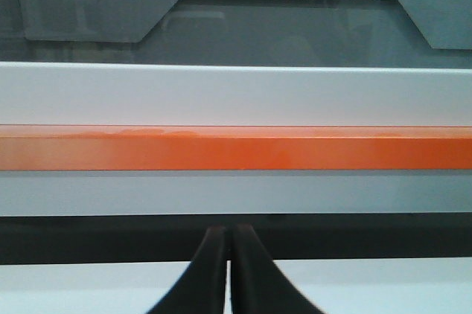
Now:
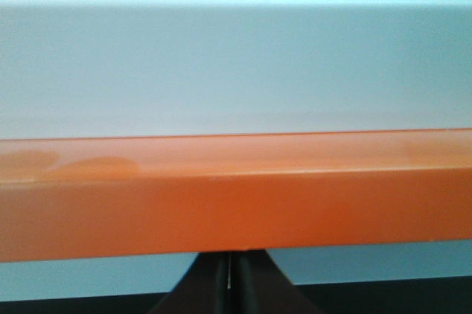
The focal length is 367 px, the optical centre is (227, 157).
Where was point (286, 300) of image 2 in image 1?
on the gripper
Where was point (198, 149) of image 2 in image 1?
[228, 124]
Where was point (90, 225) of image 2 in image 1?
[185, 147]
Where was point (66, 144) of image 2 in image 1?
[168, 121]
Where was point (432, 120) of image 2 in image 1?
[340, 117]
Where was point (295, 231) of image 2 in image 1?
[270, 154]
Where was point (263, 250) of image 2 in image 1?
on the gripper
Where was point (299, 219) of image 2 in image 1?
[272, 148]
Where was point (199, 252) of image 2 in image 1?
on the gripper
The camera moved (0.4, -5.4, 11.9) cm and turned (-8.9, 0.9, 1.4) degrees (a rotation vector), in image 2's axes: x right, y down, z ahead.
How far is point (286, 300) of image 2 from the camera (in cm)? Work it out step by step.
In image 1: it moves with the camera, so can't triangulate
Depth by eye ≈ 7.5 cm
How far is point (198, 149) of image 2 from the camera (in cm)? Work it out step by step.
In image 1: (228, 124)
Lens distortion: small
With the camera's turn undone = (228, 124) rotated by (8.9, -0.9, -1.4) degrees = (221, 65)
Parallax in y = 65 - 149 = -84 px
Pixels from centre = 65 - 157 = -92 px
Depth = (focal length * move down - pixels from centre * move ahead) / parallax = (367 * (-5.4) - (-92) * 11.9) / (-84) = (-1981.8 - (-1094.8)) / (-84) = -887 / (-84) = 10.6 cm
